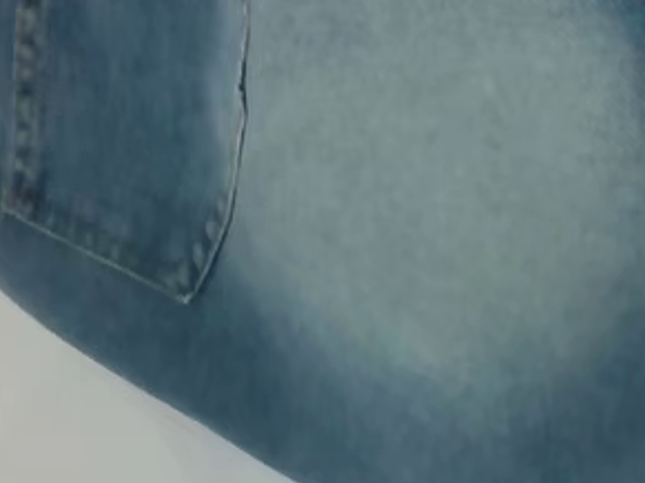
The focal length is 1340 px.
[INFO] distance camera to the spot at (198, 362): 33.6 cm.
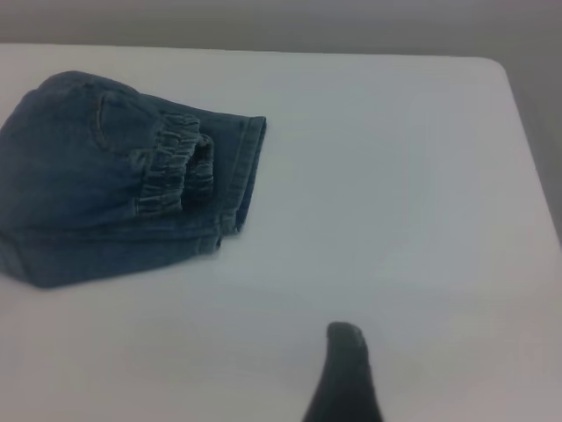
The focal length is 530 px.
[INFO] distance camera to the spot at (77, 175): 52.7 cm.
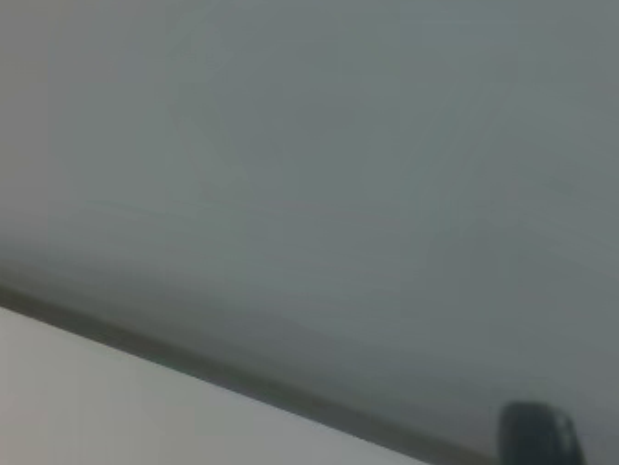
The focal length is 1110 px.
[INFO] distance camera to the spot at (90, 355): 91.2 cm.
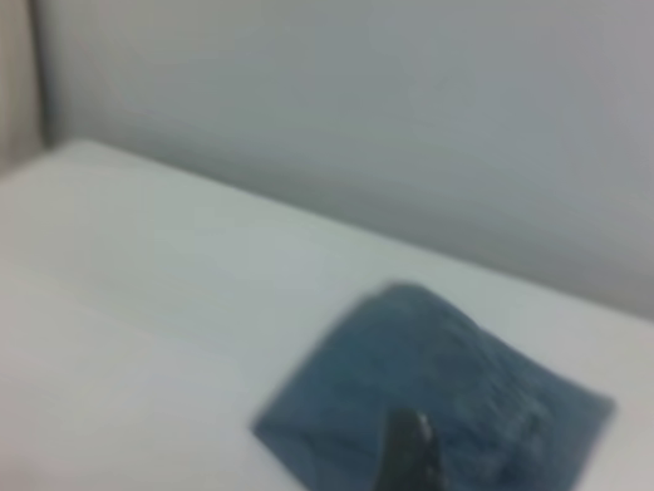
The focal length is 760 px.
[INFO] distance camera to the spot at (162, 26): 112.9 cm.
